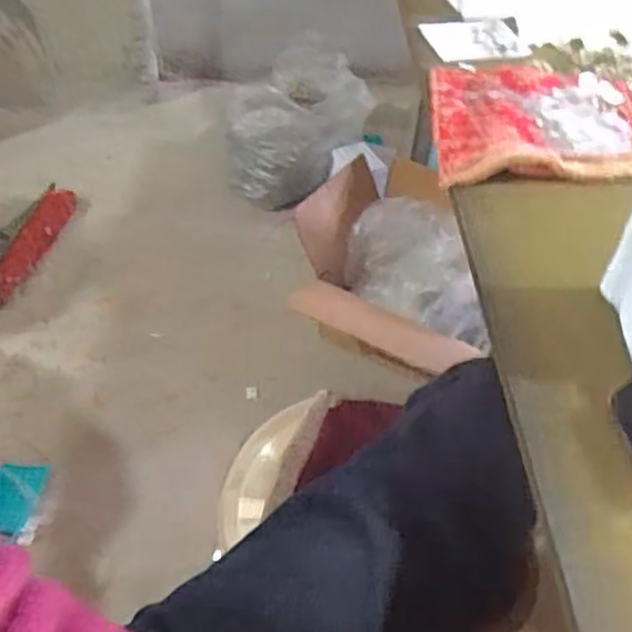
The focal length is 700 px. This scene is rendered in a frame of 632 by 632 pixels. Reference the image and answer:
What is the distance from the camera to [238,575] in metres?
0.556

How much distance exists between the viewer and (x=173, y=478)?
49.29 inches

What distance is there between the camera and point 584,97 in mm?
816

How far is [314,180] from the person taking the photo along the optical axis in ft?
5.711

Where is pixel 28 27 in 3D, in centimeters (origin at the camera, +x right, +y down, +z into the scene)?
(-73.4, -74.1, 182.6)

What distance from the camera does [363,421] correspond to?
0.771 m

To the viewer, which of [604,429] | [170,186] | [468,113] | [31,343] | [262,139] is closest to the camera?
[604,429]

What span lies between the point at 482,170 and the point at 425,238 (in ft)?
2.438

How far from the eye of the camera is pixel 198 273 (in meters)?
1.677

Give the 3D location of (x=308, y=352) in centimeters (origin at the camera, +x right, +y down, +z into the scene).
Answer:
(-1.5, 7.4, 145.6)

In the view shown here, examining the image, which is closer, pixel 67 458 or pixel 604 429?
pixel 604 429

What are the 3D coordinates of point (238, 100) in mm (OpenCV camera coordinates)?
(-183, -510, 1660)

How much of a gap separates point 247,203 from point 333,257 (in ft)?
1.207

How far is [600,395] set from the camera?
20.69 inches

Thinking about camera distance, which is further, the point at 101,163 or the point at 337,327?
the point at 101,163

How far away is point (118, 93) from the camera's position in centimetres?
198.5

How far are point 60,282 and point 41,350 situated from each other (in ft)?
0.648

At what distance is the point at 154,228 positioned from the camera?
178.6cm

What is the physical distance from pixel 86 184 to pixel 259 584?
1.487 m

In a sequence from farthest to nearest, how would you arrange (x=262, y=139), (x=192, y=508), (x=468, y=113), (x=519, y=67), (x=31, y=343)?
(x=262, y=139)
(x=31, y=343)
(x=192, y=508)
(x=519, y=67)
(x=468, y=113)

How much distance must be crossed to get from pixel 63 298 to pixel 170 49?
2.862 feet

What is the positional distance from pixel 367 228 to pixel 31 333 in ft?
2.388

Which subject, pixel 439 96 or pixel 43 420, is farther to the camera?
pixel 43 420
